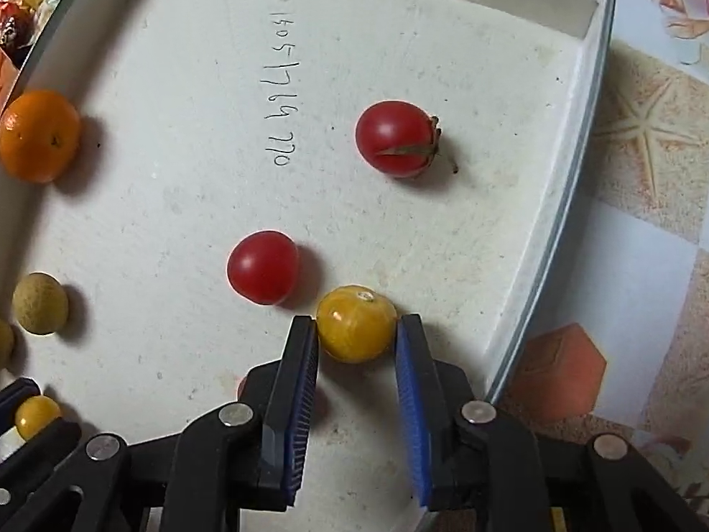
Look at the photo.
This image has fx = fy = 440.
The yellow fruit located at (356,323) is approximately 0.021 m in width.
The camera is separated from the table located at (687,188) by 0.120 m.
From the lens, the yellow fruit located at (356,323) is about 0.114 m away.
